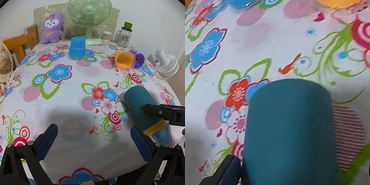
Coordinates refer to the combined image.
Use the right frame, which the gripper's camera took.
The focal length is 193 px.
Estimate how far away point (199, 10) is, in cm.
38.3
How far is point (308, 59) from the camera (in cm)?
19.9
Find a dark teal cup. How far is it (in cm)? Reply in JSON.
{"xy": [289, 158], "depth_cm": 10.3}
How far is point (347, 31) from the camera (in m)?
0.198
